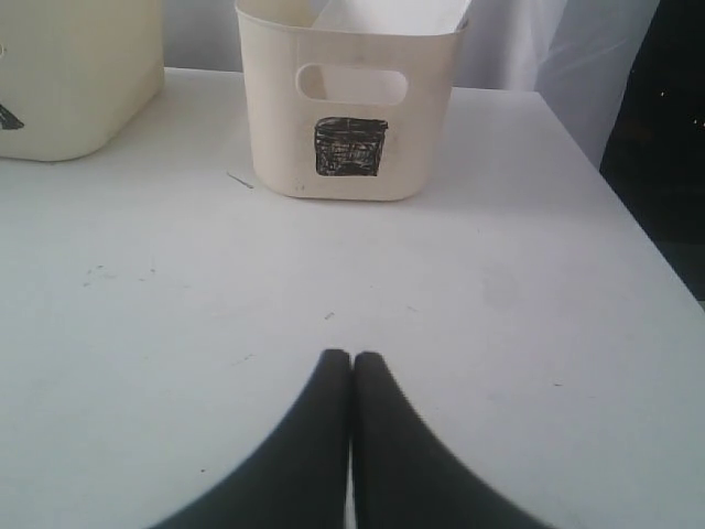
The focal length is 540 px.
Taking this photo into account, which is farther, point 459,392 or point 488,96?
point 488,96

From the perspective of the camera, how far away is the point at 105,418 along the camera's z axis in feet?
0.89

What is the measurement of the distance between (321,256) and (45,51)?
26.1 cm

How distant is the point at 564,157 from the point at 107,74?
42.2 centimetres

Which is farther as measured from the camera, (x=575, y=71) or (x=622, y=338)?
(x=575, y=71)

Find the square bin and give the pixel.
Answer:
(347, 105)

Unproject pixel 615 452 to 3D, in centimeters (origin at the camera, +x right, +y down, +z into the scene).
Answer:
(12.8, 10.2, 26.5)

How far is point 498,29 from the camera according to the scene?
2.465 feet

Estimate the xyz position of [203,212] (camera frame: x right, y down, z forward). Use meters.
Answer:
(-0.114, -0.023, 0.419)

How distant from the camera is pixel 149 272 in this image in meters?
0.36

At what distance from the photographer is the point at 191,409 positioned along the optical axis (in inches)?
10.82

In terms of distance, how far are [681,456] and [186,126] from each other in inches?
18.85

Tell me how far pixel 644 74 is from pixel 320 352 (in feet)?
2.71

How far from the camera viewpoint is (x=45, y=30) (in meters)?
0.40

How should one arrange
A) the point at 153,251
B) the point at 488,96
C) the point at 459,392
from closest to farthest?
the point at 459,392 → the point at 153,251 → the point at 488,96

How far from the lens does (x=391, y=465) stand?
0.239 feet

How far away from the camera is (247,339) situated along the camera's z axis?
1.030ft

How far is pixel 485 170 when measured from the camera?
495mm
